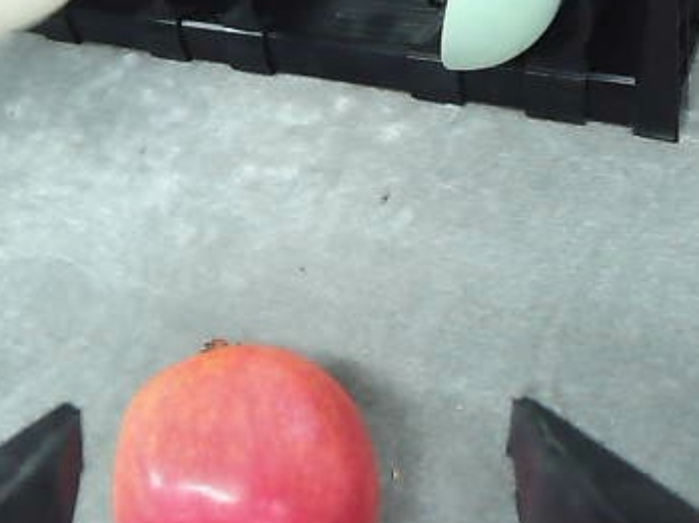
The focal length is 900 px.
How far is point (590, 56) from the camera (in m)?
0.319
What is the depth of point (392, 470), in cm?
28.9
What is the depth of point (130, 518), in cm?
24.2
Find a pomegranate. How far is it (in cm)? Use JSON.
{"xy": [246, 466], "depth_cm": 23.0}
